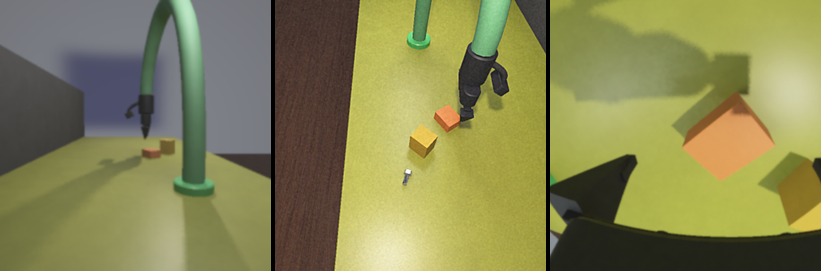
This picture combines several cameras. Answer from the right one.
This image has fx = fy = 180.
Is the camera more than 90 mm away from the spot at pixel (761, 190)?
Yep

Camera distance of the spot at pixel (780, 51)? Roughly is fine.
128 mm

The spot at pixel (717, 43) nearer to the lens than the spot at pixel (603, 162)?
Yep

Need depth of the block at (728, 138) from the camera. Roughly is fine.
143 mm

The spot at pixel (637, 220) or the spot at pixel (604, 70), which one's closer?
The spot at pixel (604, 70)

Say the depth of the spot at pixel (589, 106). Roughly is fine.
192 mm

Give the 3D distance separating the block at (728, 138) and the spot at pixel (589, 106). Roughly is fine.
159 mm

